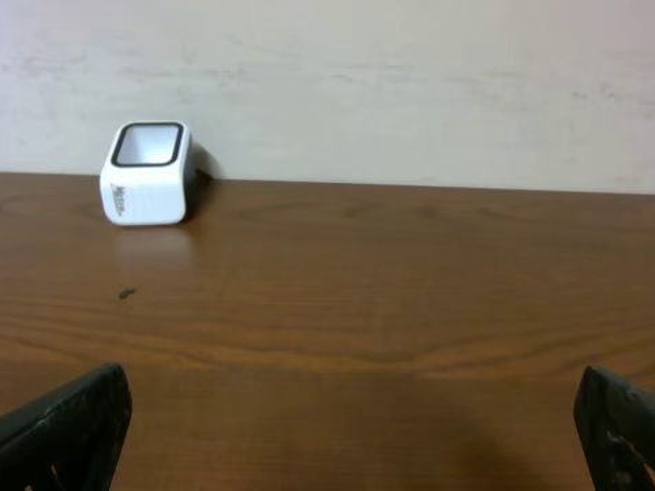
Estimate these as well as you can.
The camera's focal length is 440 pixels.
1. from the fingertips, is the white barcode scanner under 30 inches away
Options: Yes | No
Yes
